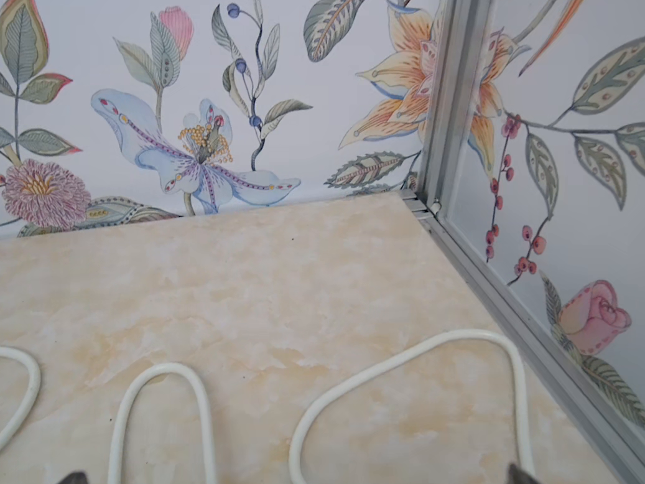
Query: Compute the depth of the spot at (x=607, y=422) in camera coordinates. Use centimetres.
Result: The spot at (x=607, y=422) sits about 33.3 centimetres away.
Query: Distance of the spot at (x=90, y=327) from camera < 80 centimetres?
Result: Yes.
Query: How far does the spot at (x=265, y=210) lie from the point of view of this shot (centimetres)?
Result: 50.2 centimetres or so.
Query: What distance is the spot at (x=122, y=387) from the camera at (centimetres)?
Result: Around 29.4 centimetres.
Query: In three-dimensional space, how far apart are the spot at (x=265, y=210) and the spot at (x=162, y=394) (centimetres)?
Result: My estimate is 25.7 centimetres.
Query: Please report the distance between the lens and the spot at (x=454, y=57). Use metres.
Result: It's about 0.493 metres away.
